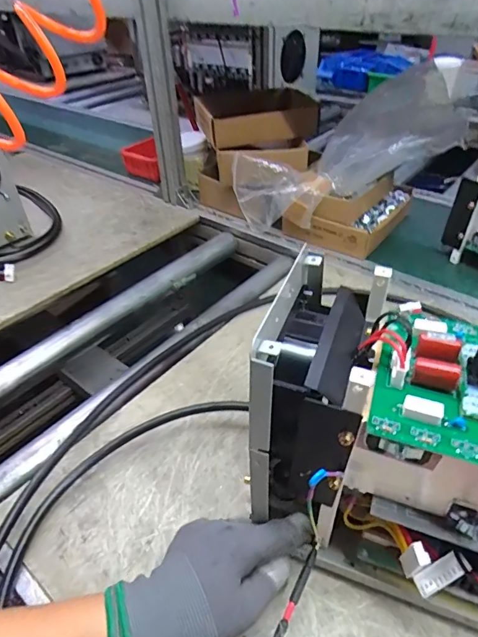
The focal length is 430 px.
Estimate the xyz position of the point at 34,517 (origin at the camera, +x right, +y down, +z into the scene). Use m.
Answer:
(-0.196, 0.191, 0.417)

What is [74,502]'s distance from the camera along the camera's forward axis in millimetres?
436

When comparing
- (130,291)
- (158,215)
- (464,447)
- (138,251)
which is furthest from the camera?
(158,215)

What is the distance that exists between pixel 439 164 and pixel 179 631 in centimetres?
129.5

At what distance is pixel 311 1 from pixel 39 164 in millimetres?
841

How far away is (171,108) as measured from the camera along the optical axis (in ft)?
2.79

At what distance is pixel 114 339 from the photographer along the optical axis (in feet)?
3.32

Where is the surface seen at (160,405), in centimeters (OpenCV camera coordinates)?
(-9.7, 10.6, 53.1)

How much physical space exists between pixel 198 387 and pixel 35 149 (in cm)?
101.6

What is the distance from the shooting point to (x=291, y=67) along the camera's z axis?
4.502 feet

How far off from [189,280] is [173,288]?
0.134ft

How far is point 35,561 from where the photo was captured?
15.36 inches

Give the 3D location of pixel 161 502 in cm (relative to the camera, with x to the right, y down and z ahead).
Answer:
(-7.7, 18.4, 43.5)

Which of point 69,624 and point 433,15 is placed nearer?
point 69,624

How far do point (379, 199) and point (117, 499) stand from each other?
64.7 centimetres

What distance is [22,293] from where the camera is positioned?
71.2 cm

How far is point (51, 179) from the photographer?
41.05 inches

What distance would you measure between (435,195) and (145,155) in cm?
70.6

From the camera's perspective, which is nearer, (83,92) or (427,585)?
(427,585)

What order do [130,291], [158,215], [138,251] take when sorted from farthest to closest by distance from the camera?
[158,215] > [138,251] > [130,291]

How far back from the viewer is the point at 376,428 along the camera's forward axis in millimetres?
265

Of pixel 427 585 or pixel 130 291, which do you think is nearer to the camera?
pixel 427 585

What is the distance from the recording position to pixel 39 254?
2.641 feet
